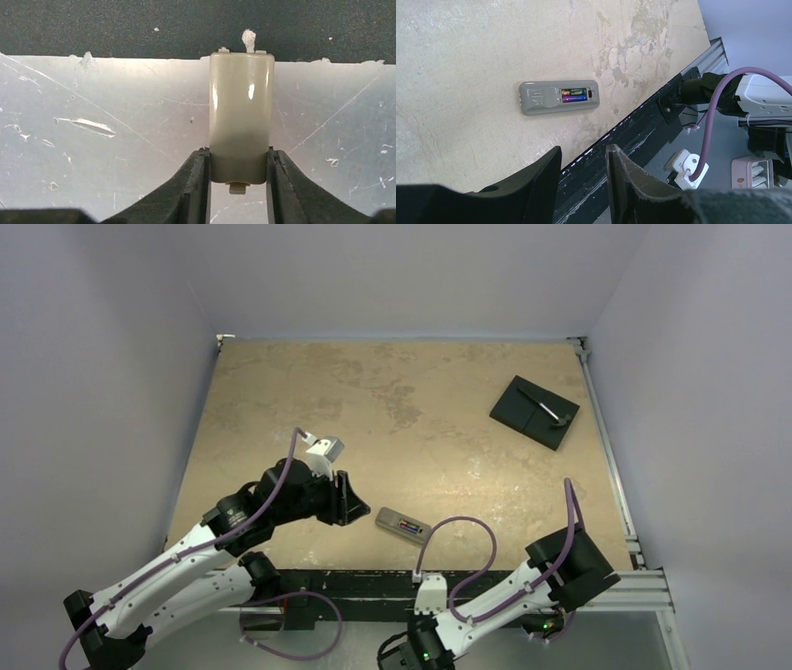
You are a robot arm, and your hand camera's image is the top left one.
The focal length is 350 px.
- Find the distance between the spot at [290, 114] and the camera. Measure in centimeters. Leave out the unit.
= 13.9
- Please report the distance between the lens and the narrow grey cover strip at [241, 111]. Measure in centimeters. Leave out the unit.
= 13.0
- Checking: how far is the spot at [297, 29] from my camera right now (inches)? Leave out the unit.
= 4.8
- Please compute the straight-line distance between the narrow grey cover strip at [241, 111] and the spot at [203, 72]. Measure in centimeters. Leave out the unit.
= 2.1
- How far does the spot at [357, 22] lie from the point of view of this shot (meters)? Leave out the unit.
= 0.116
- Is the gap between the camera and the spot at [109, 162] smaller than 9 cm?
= nope
